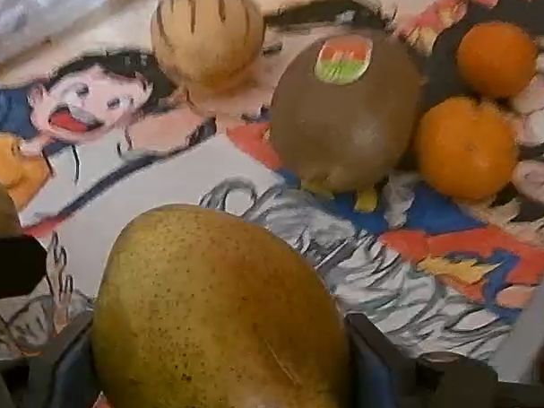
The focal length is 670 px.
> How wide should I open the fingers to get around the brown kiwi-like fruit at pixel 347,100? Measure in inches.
About 2.0 inches
